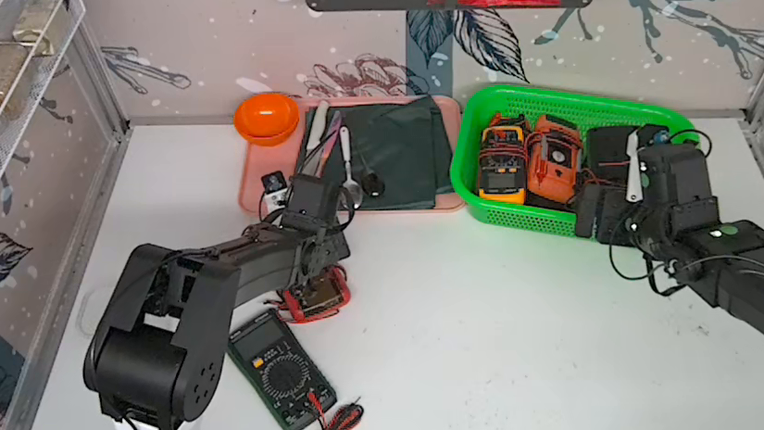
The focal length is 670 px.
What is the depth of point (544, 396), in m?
0.90
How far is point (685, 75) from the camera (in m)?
1.23
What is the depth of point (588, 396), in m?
0.90
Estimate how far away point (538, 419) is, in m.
0.88
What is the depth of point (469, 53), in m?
1.20
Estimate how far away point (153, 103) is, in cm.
125.1
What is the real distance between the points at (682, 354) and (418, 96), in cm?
61.6
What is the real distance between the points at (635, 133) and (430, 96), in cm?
49.4
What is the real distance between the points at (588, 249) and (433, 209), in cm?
24.8
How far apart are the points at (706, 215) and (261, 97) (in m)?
0.79
